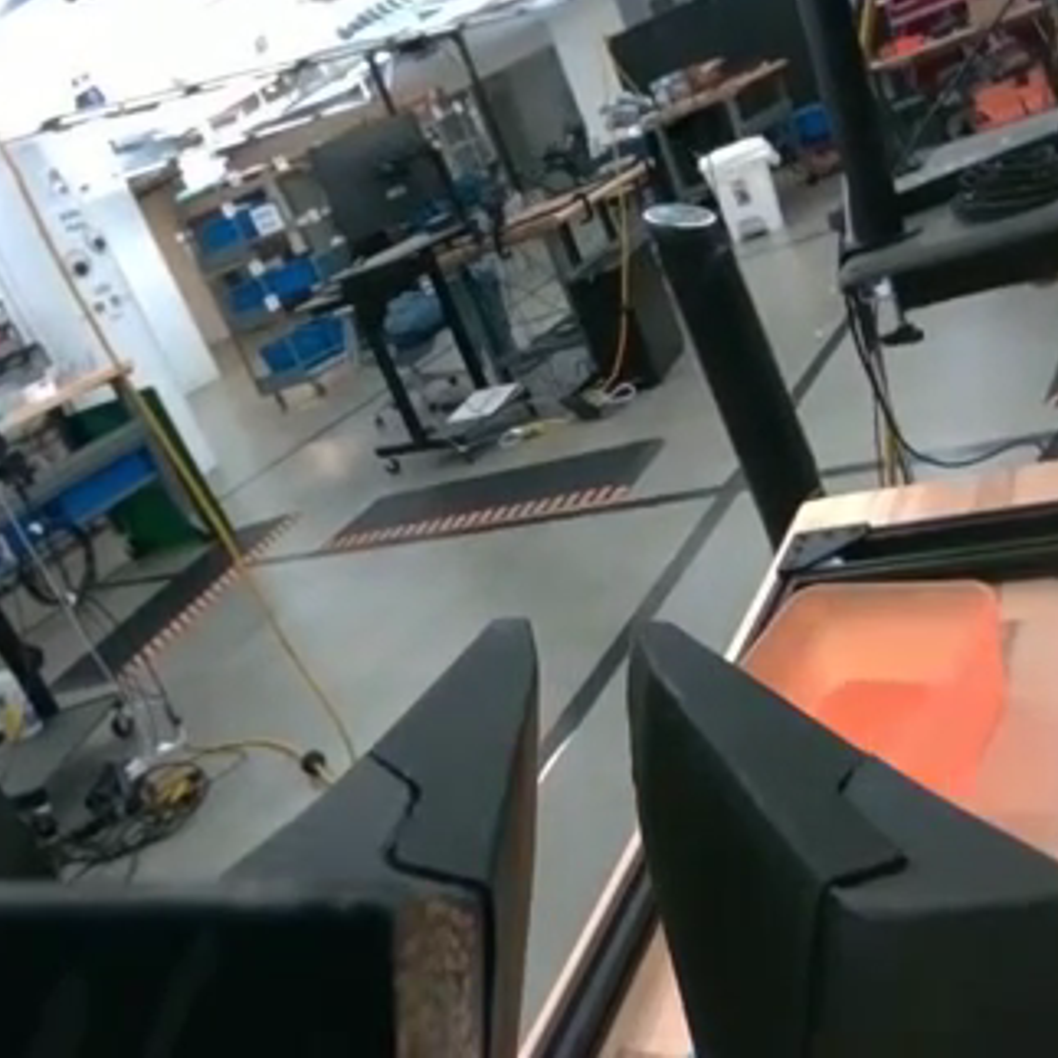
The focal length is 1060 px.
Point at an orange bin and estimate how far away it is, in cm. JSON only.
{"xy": [876, 653], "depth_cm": 67.0}
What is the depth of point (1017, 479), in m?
0.806
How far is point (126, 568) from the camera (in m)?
5.159
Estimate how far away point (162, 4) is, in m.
5.556
